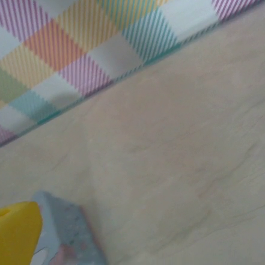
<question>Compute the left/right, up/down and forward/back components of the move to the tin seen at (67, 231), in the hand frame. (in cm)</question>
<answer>Left 10.9 centimeters, down 17.6 centimeters, forward 13.4 centimeters.</answer>
